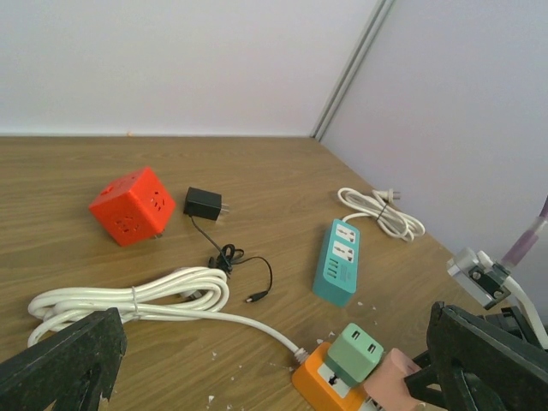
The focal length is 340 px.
[request] which is closer to the gripper fingertips, the teal power strip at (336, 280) or the cube at (134, 207)?
[reply] The cube
[request] In relation to the plug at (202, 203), is the teal power strip right or left in the image?
[reply] Right
[request] relative to the teal power strip, is the plug down or up in the photo
[reply] Up
